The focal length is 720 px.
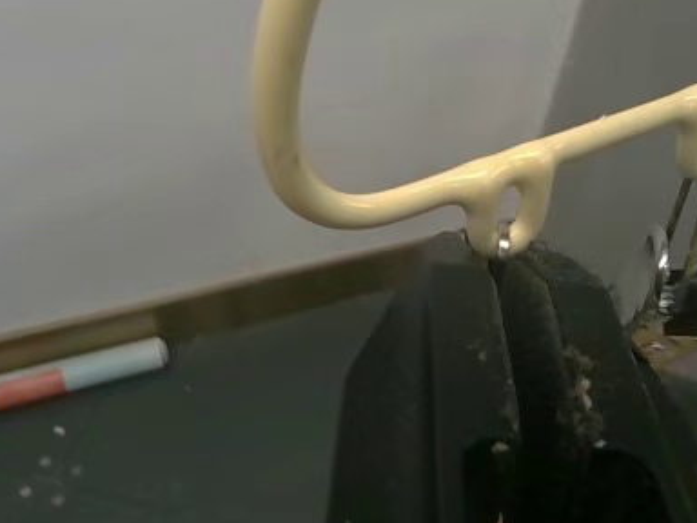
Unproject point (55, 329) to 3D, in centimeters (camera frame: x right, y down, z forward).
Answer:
(-37.8, 8.7, 97.4)

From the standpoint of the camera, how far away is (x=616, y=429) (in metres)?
0.062

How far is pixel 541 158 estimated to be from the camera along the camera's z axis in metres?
0.088

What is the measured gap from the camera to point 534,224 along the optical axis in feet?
0.298

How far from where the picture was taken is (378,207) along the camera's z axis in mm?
87

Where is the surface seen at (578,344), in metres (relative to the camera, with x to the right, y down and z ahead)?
(0.023, 0.008, 0.070)

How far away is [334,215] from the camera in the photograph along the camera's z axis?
0.086 meters

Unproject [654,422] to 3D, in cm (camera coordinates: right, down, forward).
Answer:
(2.8, 1.5, 6.3)

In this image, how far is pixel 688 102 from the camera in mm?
102

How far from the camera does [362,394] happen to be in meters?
0.070

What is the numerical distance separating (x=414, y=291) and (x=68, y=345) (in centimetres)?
100.3

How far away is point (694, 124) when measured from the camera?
103mm

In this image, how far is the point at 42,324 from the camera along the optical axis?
3.096ft
